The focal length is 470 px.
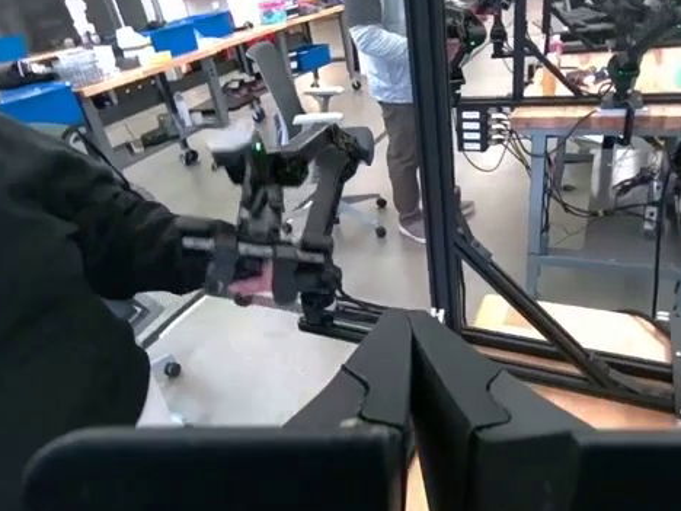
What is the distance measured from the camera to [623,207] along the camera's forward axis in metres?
2.146

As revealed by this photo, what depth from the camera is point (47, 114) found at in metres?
2.718

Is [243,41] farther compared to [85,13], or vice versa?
[85,13]

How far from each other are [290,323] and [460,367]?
2.203 meters

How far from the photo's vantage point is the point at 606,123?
153.6cm

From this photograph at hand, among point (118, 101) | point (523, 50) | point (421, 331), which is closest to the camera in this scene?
point (421, 331)

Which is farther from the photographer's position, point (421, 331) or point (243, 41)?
point (243, 41)

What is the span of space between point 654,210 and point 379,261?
4.348ft

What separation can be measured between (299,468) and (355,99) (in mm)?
5128

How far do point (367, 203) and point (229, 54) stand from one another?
2.127 metres

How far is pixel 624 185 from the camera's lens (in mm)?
2292

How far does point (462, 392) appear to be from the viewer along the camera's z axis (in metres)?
0.067

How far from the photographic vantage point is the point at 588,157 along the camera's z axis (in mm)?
2832

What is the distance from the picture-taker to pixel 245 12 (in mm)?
4702

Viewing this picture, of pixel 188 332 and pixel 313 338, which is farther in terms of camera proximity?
pixel 188 332

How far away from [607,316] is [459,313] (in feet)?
0.896

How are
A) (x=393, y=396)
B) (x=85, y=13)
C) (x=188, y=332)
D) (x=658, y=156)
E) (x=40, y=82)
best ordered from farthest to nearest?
1. (x=85, y=13)
2. (x=40, y=82)
3. (x=658, y=156)
4. (x=188, y=332)
5. (x=393, y=396)

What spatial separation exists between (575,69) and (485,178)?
3.446ft

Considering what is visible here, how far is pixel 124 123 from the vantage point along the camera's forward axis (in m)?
3.682

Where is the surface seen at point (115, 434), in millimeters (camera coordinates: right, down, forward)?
(-16, 13, 36)

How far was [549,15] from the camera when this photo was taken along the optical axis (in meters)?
2.440

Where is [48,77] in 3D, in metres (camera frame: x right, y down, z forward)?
(-1.767, -1.079, 2.936)

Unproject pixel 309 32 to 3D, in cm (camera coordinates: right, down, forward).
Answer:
(-33.1, -241.4, 510.4)
